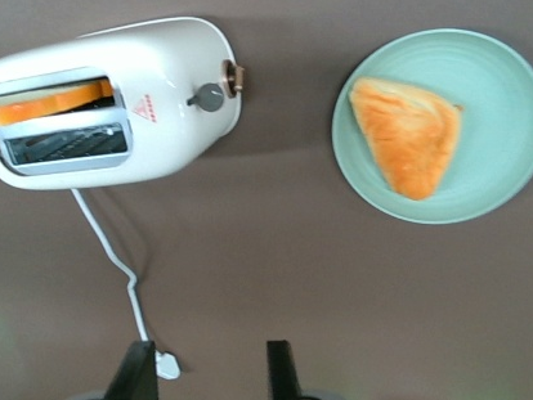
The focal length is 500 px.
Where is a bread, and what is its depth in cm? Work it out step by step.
Pixel: (410, 125)
Edges: (356, 119), (453, 158)
Size in the image = √((453 - 356)² + (158 - 119)²) = 105 px
Physical size ≈ 10.4 cm
Depth = focal length · physical size / size in the image = 500 · 10.4 / 105 = 49.5 cm
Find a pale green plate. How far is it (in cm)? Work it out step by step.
Pixel: (464, 66)
Edges: (440, 30), (440, 223)
Size in the image = 223 - 30 = 193 px
Physical size ≈ 19.9 cm
Depth = focal length · physical size / size in the image = 500 · 19.9 / 193 = 51.6 cm
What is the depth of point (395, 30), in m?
0.481
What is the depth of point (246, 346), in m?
0.679
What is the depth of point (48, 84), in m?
0.428
